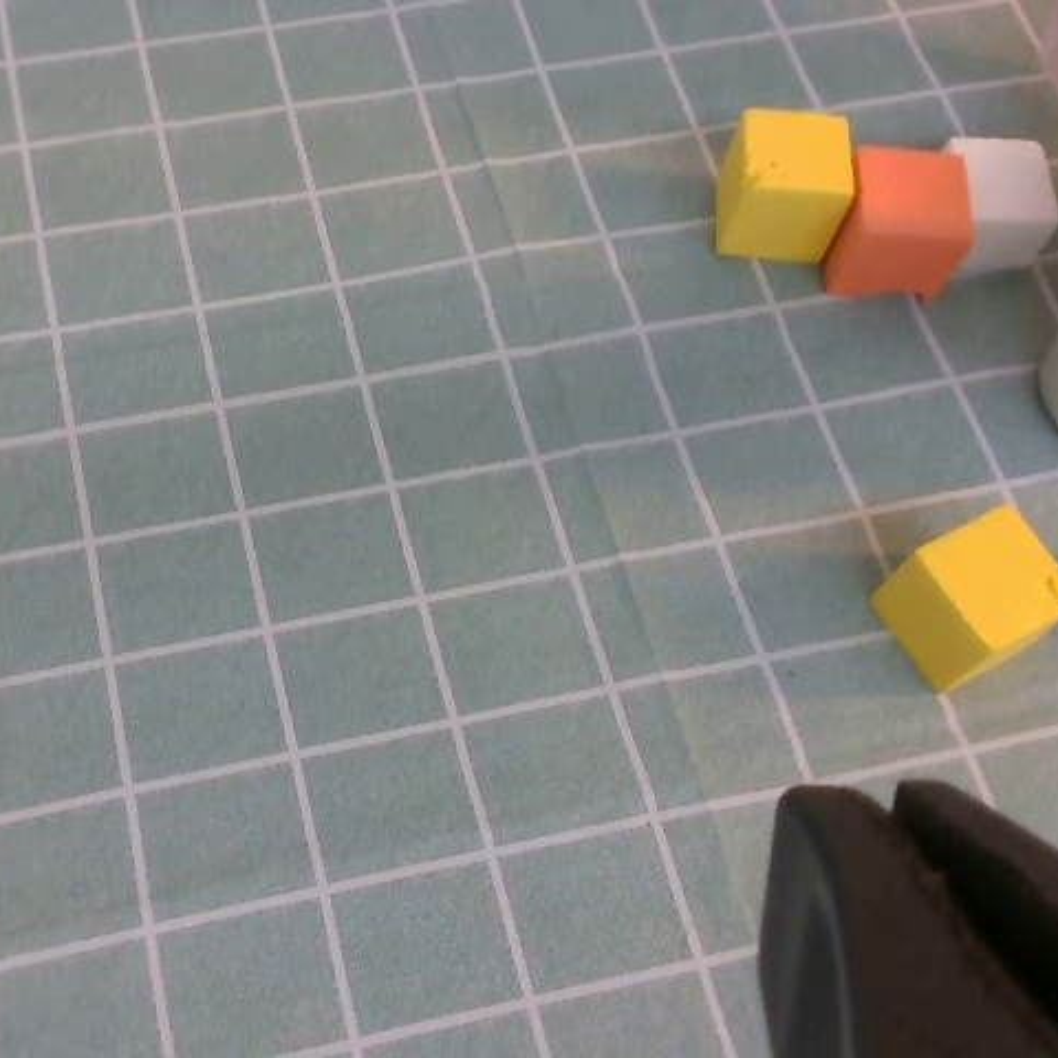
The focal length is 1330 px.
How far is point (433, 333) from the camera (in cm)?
45.2
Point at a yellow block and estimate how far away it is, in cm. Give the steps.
Position in the image: (975, 598)
Edges: (932, 540), (1015, 651)
Span in the image = √((1015 - 932)² + (651 - 540)²) = 139 px
Physical span ≈ 3.7 cm
Depth = focal length · physical span / span in the image = 1330 · 3.7 / 139 = 35.4 cm
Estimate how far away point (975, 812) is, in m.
0.107
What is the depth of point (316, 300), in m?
0.456
